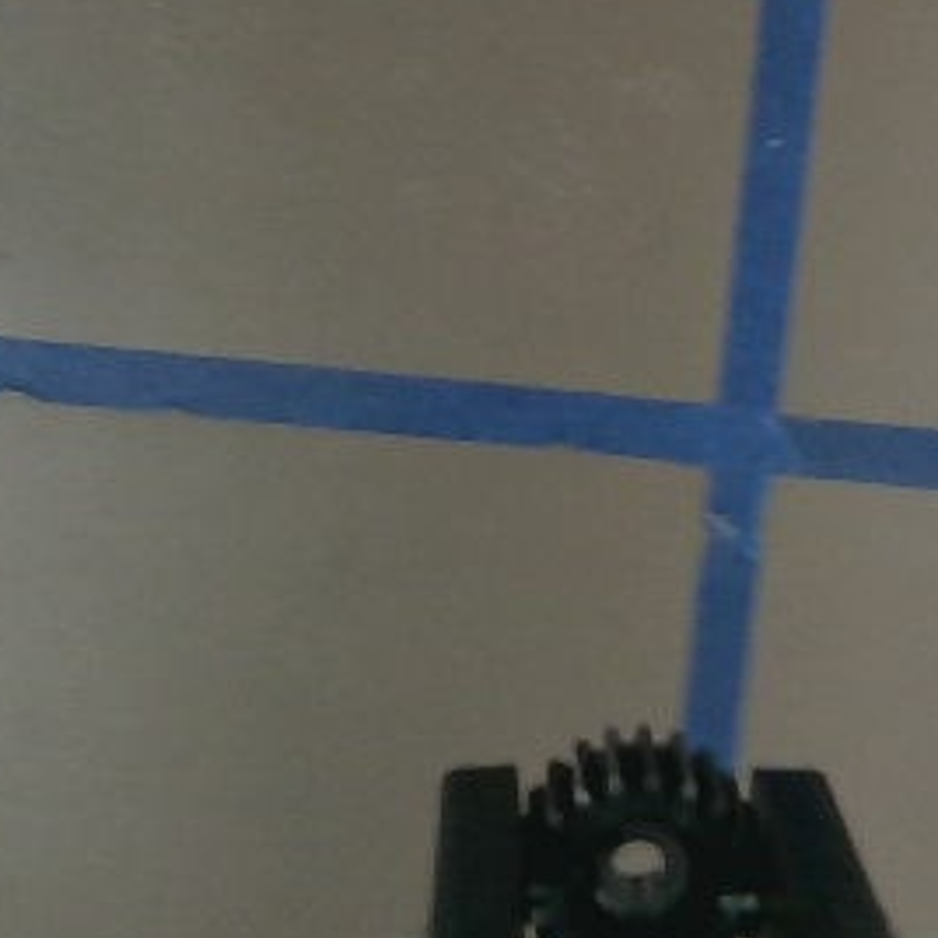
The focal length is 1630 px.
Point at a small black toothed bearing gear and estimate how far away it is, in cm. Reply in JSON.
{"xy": [635, 827], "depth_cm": 14.2}
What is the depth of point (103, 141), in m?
0.25
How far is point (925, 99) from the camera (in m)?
0.25
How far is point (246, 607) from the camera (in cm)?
26.5
